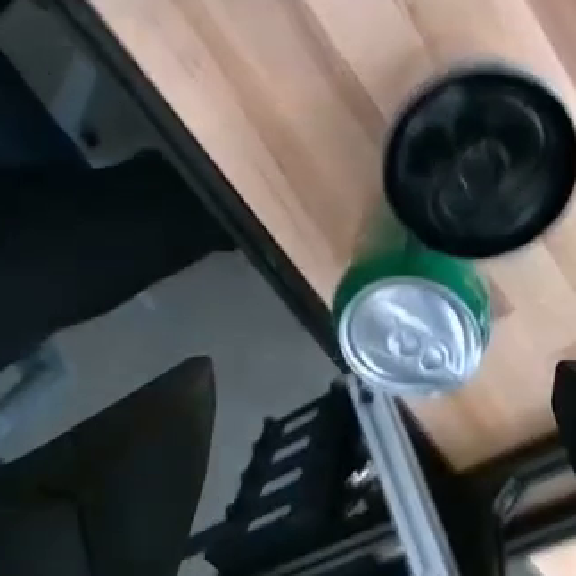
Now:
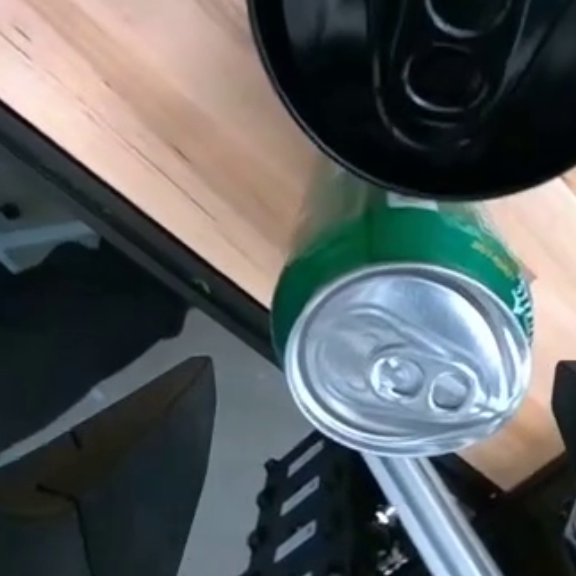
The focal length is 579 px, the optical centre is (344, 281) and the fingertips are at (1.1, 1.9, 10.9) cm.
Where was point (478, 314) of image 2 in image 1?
[457, 318]
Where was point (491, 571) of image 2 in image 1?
[433, 518]
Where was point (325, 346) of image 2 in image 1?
[365, 318]
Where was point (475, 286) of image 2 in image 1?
[459, 303]
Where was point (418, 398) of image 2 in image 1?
[413, 358]
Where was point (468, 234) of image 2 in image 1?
[462, 272]
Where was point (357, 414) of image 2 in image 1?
[374, 363]
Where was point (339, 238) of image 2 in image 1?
[387, 257]
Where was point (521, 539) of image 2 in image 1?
[461, 507]
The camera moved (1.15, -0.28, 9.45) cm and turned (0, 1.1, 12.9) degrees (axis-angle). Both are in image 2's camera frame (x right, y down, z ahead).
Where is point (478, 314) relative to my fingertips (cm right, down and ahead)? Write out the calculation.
Same point in image 1: (457, 318)
Lens distortion: small
Corrected for the turn = (457, 318) rotated by (0, -1.1, -12.9) degrees = (451, 293)
Disparity in x = 451 - 478 = -27 px
Pixels from centre = 451 - 344 = 107 px
Depth = (focal length * move right - pixels from centre * move ahead) / disparity = (579 * 1.15 - 107 * 9.45) / (-27) = (665.85 - 1011.15) / (-27) = -345.3 / (-27) = 12.8 cm
Right of the camera = (x - centre x) * depth / focal length = (478 - 344) * 12.8 / 579 = 3.0 cm
Down from the camera = (y - centre y) * depth / focal length = (314 - 281) * 12.8 / 579 = 0.7 cm
From the fingertips = (right, down, depth) - fingertips = (3.0, 0.7, 12.8) - (1.1, 1.9, 10.9) = (1.9, -1.2, 1.9) cm
Between the fingers? no
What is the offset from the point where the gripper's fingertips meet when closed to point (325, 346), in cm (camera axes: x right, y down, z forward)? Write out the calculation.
Same point in image 1: (365, 318)
Lens distortion: small
Corrected for the turn = (365, 318) rotated by (0, -1.1, -12.9) degrees = (362, 314)
Disparity in x = 362 - 325 = 37 px
Pixels from centre = 362 - 344 = 18 px
Depth = (focal length * move right - pixels from centre * move ahead) / disparity = (579 * 1.15 - 18 * 9.45) / 37 = (665.85 - 170.1) / 37 = 495.75 / 37 = 13.4 cm
Right of the camera = (x - centre x) * depth / focal length = (325 - 344) * 13.4 / 579 = -0.4 cm
Down from the camera = (y - centre y) * depth / focal length = (346 - 281) * 13.4 / 579 = 1.5 cm
From the fingertips = (right, down, depth) - fingertips = (-0.4, 1.5, 13.4) - (1.1, 1.9, 10.9) = (-1.5, -0.4, 2.5) cm
Between the fingers? no
